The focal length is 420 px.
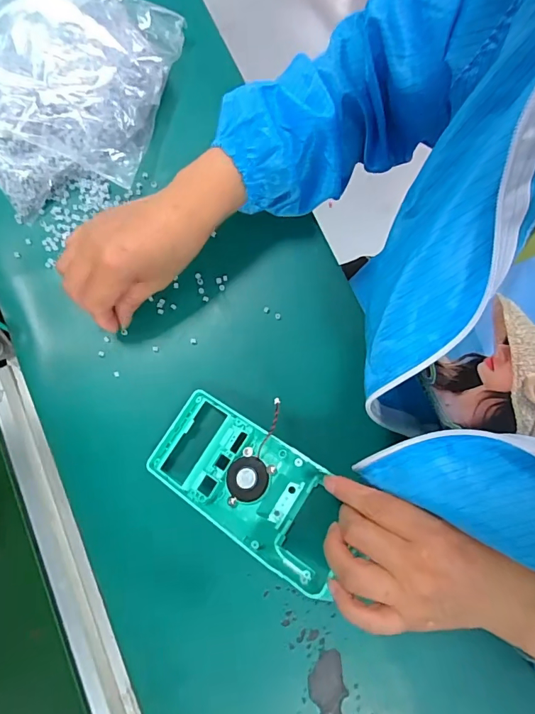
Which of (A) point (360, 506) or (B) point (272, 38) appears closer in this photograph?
(A) point (360, 506)

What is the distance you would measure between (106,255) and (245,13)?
147.8cm

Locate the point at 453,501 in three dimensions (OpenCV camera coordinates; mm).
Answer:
(108, 84, 247)

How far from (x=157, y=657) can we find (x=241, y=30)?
163.5 centimetres

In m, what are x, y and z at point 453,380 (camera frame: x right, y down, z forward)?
(0.115, 0.015, 0.263)

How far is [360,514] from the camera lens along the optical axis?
285mm

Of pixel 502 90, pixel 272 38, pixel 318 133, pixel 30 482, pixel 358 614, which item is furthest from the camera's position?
pixel 272 38

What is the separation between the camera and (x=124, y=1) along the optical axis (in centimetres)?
40.7

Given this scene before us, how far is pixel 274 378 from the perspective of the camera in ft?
1.227

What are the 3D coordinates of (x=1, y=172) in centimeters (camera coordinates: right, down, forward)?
(-24.4, -16.9, 38.9)

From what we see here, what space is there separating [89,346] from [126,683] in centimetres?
27.5

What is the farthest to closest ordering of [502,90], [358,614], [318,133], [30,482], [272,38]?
[272,38] > [30,482] > [318,133] > [358,614] > [502,90]

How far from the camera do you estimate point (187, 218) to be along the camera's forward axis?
32.9cm

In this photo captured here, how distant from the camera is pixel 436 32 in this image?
0.270 m

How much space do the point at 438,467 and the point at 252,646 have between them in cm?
21.6

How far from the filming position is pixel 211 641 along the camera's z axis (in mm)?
342

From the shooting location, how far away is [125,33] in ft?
1.319

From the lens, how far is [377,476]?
11.49 inches

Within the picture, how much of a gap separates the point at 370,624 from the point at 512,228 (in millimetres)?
240

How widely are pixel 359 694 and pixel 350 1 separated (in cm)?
166.8

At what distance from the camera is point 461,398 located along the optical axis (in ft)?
0.856

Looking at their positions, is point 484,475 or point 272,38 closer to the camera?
point 484,475
